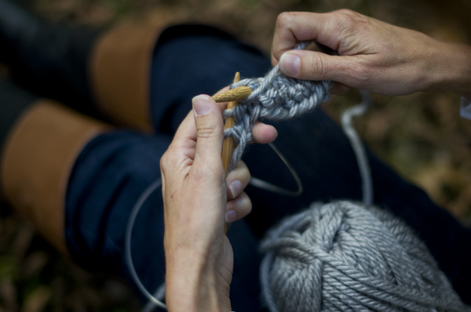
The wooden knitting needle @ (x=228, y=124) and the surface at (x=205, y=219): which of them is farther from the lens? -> The wooden knitting needle @ (x=228, y=124).
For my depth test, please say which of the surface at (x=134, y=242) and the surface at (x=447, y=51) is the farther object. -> The surface at (x=134, y=242).
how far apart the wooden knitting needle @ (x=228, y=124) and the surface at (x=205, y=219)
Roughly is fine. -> 0.08 m.
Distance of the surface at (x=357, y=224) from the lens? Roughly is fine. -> 0.29 m.
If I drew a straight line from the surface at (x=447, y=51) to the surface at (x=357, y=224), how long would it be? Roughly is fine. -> 0.17 m.
